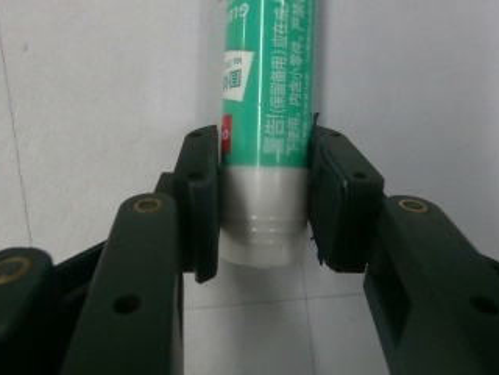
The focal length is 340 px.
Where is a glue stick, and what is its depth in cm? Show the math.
Pixel: (268, 38)
Edges: (221, 132), (309, 135)
Apparent size = √((309 - 221)² + (135 - 132)²) = 88 px
Physical size ≈ 2.3 cm
Depth = focal length · physical size / apparent size = 340 · 2.3 / 88 = 8.9 cm
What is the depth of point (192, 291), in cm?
11.5
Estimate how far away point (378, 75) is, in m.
0.106
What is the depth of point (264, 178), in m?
0.086
